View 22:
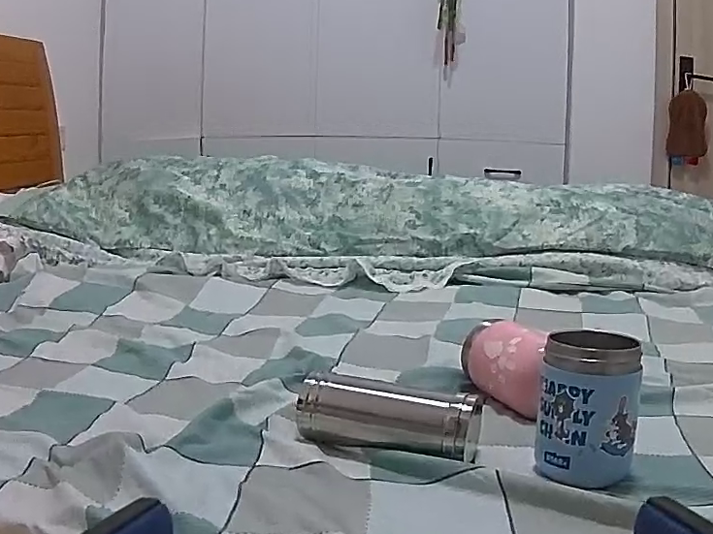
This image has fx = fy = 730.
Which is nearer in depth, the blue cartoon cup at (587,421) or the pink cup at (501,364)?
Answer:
The blue cartoon cup.
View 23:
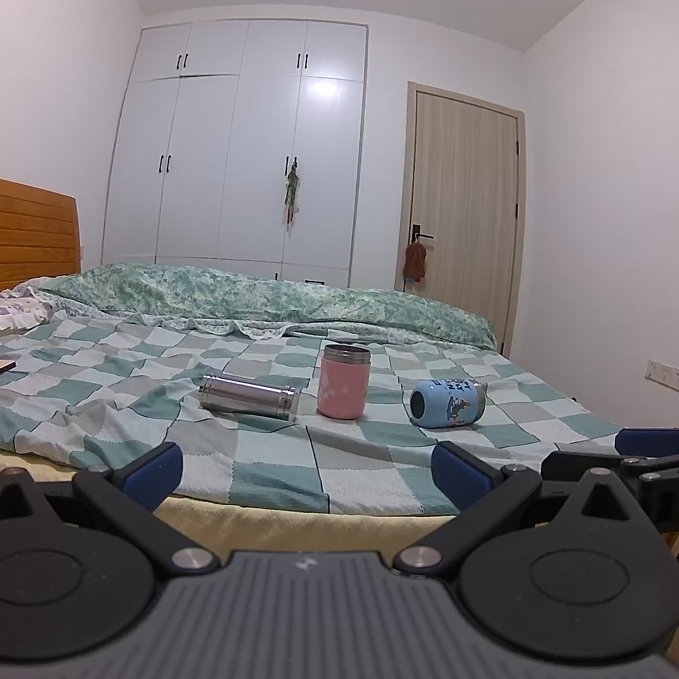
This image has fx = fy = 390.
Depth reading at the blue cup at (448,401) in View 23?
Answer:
595 mm.
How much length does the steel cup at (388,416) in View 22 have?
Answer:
157 mm.
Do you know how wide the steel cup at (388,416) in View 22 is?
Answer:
55 mm.
